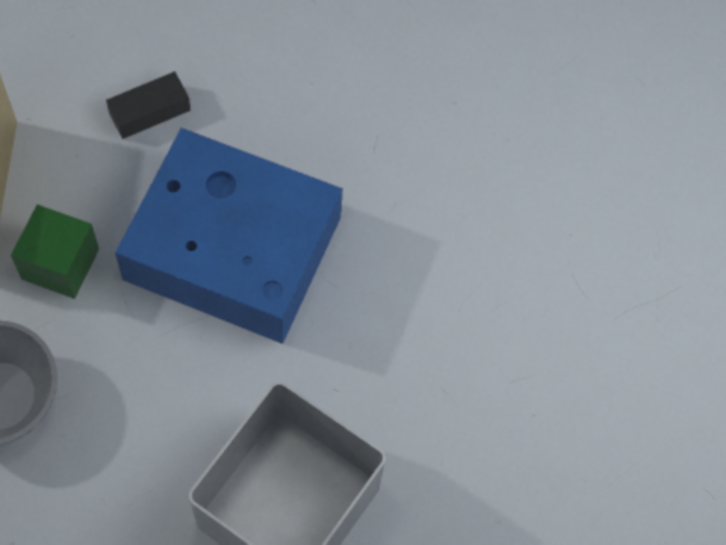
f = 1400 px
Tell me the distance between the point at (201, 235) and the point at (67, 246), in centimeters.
10.8
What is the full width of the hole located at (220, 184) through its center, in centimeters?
2.5
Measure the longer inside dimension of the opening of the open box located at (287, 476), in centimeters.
10.9
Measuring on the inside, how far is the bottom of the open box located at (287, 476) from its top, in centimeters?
7.6
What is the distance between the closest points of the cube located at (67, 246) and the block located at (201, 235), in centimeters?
3.0
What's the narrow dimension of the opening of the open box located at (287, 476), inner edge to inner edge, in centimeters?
9.8
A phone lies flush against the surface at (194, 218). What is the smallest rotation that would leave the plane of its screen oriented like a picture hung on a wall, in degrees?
90
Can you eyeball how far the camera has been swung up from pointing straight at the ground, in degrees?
24
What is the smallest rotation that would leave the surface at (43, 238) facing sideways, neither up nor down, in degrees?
90
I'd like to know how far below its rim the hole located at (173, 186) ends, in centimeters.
1.5
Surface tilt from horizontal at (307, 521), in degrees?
0
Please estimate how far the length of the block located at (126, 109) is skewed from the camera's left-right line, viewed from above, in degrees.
27
